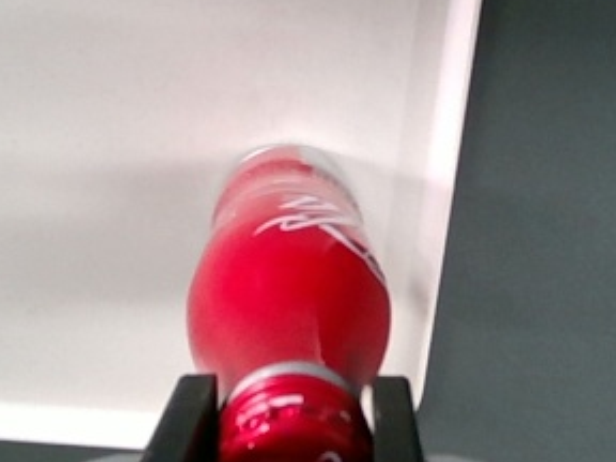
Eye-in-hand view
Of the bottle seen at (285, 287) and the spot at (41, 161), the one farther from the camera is the spot at (41, 161).
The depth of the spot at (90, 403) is 12.7 in.
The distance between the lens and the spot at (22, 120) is 11.4 in.
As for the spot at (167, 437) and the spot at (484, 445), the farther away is the spot at (484, 445).
